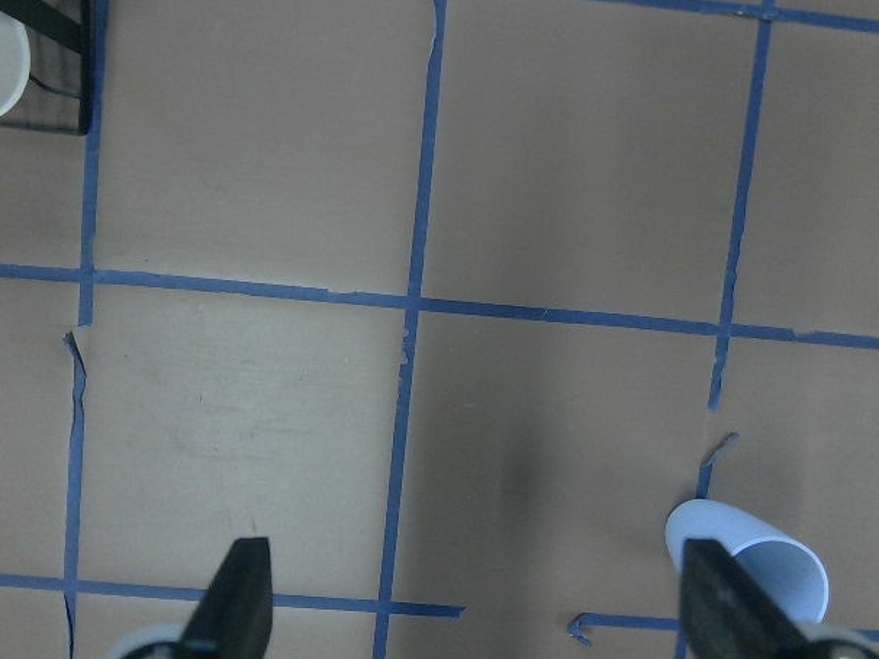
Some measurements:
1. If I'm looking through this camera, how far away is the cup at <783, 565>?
46.6 cm
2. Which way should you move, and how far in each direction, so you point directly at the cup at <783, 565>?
right: 24.1 cm and down: 15.0 cm
